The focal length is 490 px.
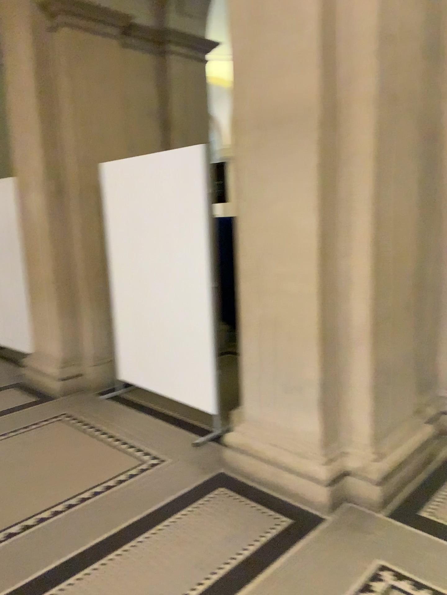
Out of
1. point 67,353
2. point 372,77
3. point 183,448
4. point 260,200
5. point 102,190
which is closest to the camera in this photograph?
point 372,77

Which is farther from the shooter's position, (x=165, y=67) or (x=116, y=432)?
(x=165, y=67)

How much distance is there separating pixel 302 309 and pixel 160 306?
4.69 feet

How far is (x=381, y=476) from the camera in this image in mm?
2504

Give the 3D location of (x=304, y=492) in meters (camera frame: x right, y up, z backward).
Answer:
(0.41, -1.01, -2.53)

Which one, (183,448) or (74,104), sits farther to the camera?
(74,104)

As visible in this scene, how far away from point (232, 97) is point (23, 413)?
285 centimetres

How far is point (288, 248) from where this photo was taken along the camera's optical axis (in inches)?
97.6

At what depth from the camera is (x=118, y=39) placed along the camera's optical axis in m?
4.30

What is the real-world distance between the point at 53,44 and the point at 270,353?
3080 mm

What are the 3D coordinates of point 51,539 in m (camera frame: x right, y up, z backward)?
(-0.82, -1.15, -2.34)

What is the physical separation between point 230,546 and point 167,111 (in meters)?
3.91

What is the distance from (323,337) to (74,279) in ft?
8.24

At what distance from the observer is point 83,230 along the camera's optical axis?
13.8 ft

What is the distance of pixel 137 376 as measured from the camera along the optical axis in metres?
4.02

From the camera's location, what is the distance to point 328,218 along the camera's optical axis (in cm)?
246

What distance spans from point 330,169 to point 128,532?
201cm

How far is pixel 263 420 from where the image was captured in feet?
9.10

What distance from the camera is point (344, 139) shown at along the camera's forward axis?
2375 millimetres

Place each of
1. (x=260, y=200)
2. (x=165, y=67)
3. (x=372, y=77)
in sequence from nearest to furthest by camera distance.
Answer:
(x=372, y=77), (x=260, y=200), (x=165, y=67)

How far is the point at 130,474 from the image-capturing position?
2.91m

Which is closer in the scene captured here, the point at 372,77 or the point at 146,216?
the point at 372,77

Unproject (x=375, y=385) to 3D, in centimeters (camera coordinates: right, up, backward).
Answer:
(78, -47, -256)
